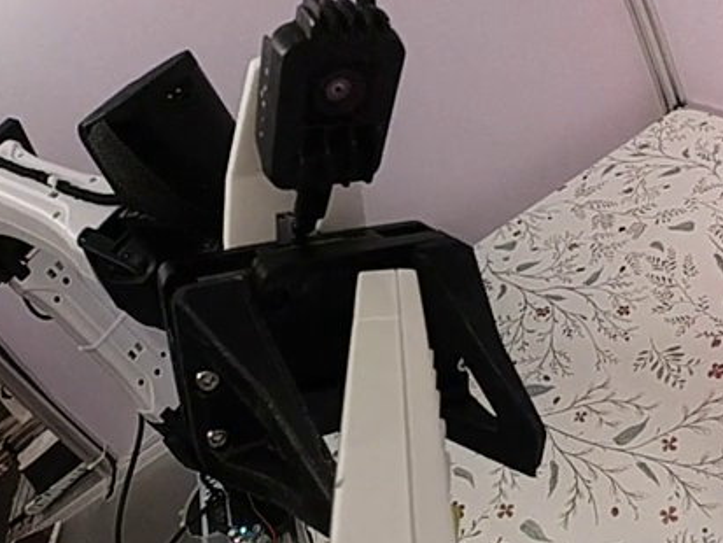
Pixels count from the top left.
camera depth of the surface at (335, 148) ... 18 cm.
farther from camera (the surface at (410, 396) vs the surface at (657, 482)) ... The surface at (657, 482).
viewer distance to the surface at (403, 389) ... 9 cm.
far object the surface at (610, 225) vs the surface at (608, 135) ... The surface at (608, 135).
